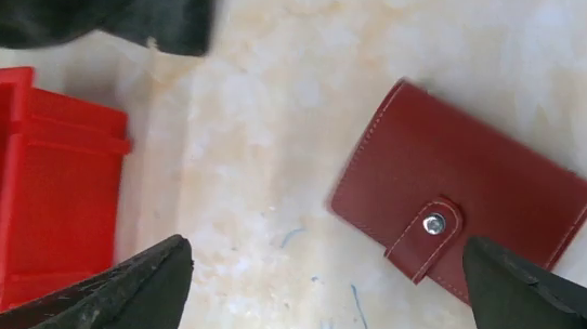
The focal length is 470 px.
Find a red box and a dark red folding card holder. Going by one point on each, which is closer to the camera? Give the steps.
Red box: pixel (2, 225), depth ≈ 25.1 cm
Dark red folding card holder: pixel (442, 182), depth ≈ 20.5 cm
Depths: 20.5 < 25.1
Answer: dark red folding card holder
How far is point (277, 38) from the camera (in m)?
0.284
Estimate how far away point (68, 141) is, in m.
0.280
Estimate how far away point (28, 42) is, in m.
0.358
